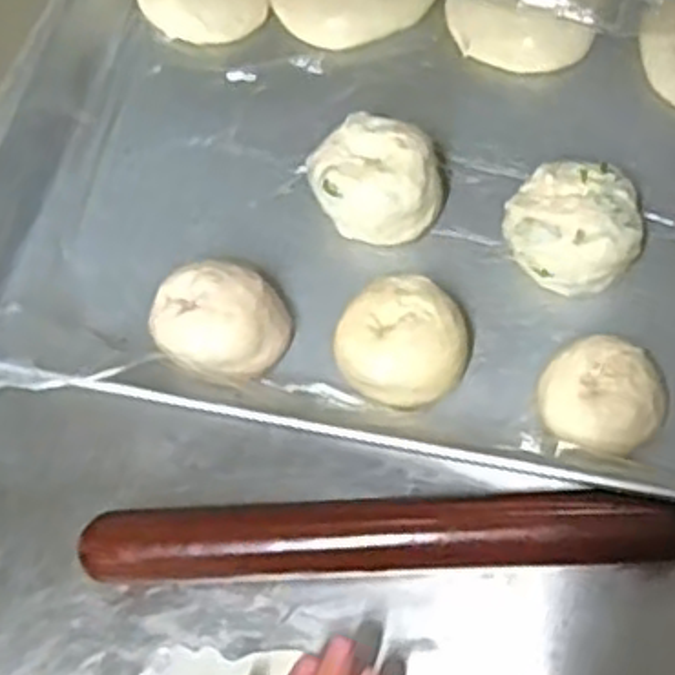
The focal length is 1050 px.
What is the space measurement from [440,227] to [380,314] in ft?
0.316

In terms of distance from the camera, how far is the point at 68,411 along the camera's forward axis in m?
0.661

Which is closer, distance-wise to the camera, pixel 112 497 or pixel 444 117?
pixel 112 497

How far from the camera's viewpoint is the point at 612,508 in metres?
0.559

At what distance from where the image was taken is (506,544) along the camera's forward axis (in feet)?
1.897

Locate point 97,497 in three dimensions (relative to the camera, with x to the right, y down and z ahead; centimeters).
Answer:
(-13.5, 9.3, 63.0)

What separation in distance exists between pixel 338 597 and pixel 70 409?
20.4cm

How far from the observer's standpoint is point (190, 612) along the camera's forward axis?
59.1cm

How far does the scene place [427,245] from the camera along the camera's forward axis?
0.659m

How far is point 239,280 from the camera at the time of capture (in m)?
0.626

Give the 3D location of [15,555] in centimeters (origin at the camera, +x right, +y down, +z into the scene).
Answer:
(-17.6, 12.3, 61.8)

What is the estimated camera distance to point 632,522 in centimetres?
56.0

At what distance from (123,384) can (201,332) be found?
50 mm

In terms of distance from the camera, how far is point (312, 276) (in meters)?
0.670

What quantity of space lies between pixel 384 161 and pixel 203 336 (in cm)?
14.7

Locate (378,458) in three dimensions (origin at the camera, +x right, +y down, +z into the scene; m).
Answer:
(0.025, 0.071, 0.608)

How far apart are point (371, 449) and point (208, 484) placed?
0.097 meters

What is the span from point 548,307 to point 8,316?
0.316 metres

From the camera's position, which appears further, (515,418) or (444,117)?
(444,117)

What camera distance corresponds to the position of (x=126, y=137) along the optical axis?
2.383ft
